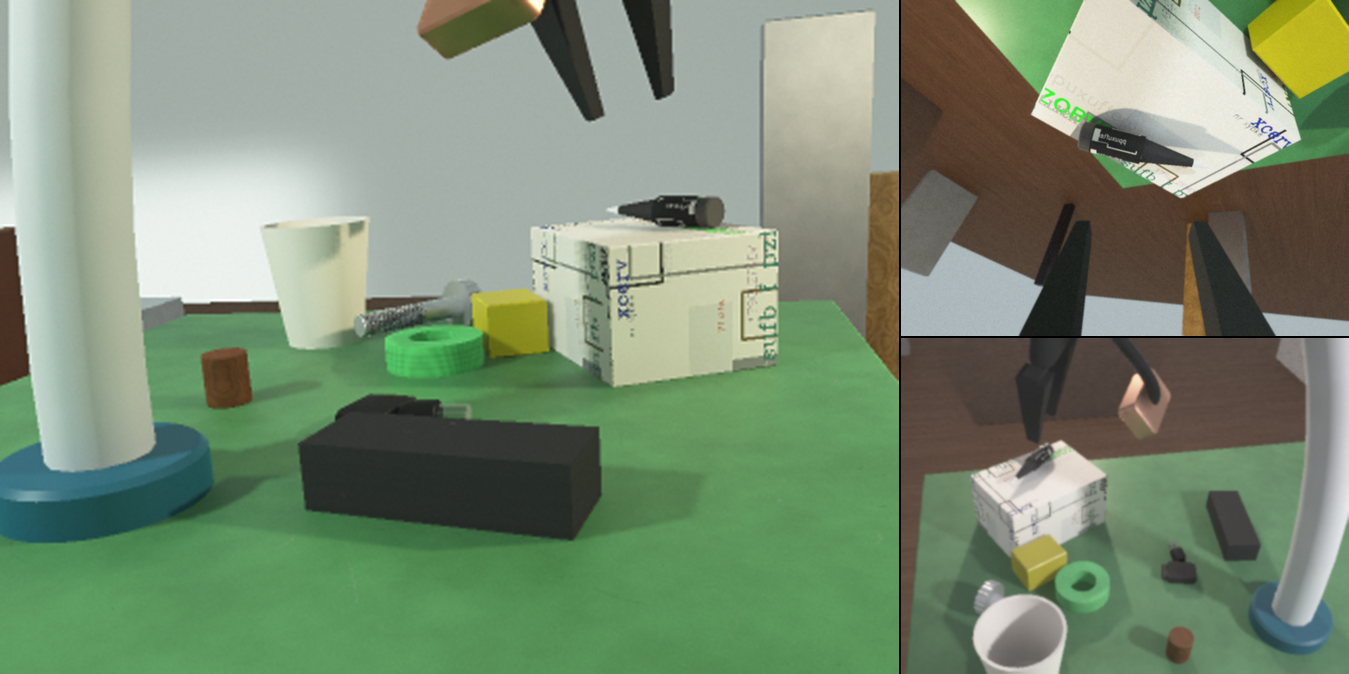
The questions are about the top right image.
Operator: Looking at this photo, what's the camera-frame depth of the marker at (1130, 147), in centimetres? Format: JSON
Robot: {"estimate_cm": 15.9}
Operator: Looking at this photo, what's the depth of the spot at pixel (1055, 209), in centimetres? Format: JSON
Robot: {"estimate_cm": 229.5}
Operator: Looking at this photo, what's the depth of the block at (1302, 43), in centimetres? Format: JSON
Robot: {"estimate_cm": 14.8}
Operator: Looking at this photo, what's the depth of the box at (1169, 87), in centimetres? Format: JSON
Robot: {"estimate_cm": 13.9}
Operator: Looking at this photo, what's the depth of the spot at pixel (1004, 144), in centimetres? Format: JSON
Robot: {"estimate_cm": 166.2}
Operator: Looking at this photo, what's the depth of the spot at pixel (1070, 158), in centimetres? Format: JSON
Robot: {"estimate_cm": 164.3}
